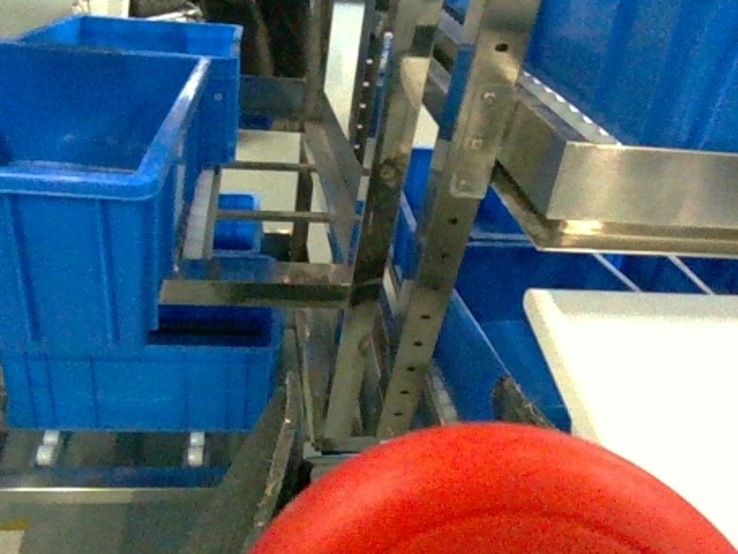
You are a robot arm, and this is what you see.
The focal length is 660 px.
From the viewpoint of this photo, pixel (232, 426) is 41.4 inches away.
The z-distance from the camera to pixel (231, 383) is 39.5 inches.
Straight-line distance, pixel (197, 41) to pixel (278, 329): 24.5 inches.
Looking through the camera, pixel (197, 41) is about 49.6 inches away.
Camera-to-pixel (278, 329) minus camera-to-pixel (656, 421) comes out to 19.5 inches.
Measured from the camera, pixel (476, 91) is 25.3 inches away.
